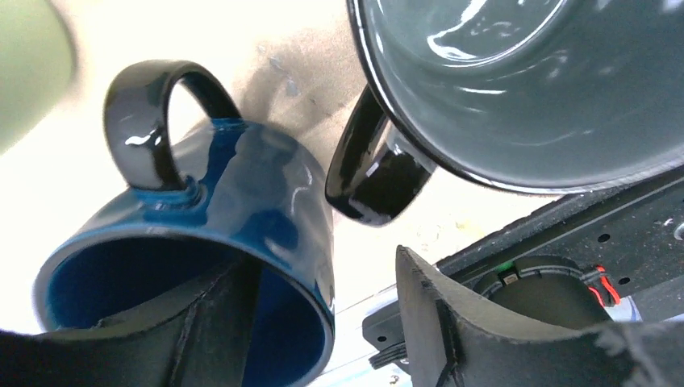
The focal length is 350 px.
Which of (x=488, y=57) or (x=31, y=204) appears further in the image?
(x=31, y=204)

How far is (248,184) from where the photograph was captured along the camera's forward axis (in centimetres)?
10.7

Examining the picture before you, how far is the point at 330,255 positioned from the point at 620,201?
154 mm

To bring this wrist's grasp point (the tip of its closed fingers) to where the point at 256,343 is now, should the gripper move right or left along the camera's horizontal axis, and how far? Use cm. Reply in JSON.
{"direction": "left", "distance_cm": 2.9}

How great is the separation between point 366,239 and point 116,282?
0.119 meters

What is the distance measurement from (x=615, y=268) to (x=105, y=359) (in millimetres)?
239

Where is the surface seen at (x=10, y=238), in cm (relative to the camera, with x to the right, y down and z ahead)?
(-19.0, 2.4, 19.4)

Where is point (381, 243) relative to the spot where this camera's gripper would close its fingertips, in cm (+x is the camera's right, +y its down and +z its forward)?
(2.7, 0.3, 4.8)

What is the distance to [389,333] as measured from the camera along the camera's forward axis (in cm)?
23.0

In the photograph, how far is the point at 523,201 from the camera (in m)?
0.180

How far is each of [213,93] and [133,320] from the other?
7.8cm

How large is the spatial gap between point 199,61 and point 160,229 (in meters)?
0.089

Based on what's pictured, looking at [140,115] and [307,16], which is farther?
[307,16]

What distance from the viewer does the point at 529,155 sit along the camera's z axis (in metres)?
0.076

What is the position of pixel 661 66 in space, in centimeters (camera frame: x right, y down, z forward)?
(7.1, -3.0, 7.8)

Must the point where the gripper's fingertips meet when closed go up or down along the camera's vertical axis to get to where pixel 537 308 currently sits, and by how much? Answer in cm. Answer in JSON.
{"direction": "down", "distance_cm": 3.0}

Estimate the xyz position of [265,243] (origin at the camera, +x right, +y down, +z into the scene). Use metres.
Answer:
(-0.022, 0.013, 0.092)

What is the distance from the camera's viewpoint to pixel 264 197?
10.6cm

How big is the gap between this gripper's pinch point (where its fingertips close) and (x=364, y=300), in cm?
8.7

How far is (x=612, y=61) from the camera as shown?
89mm

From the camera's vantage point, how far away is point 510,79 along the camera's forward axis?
128 mm

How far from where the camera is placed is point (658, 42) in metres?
0.082

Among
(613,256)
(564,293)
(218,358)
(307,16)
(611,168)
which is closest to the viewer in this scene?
(611,168)

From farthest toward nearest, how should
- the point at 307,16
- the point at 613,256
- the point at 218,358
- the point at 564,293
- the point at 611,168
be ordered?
1. the point at 613,256
2. the point at 564,293
3. the point at 307,16
4. the point at 218,358
5. the point at 611,168

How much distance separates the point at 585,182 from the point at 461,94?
7.5 centimetres

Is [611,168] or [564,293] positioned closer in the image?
[611,168]

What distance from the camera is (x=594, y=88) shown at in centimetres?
8.9
